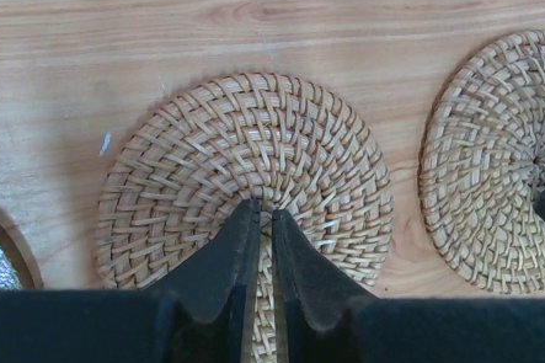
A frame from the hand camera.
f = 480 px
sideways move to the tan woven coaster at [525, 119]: 4 in to the right.
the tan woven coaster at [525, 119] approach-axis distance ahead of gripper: 2 in.
